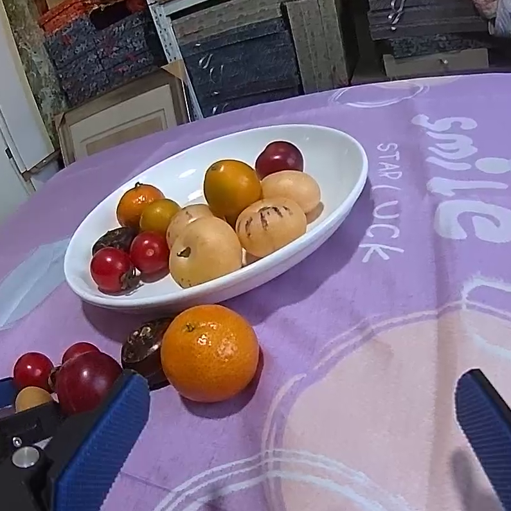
**Question:** If air were blown at the tangerine at x=134, y=202 from the photo's middle outward, which way would the tangerine at x=134, y=202 be pushed, right or left?
**Answer:** left

**Question:** Cutting the print down the middle and keeping only the left piece, would you still have most of the white bowl at x=333, y=158?
**Answer:** no

**Question:** Were the white bowl at x=333, y=158 exchanged with an item placed at the very middle of the picture, in which direction, right or left, would the item be carried?
**Answer:** right

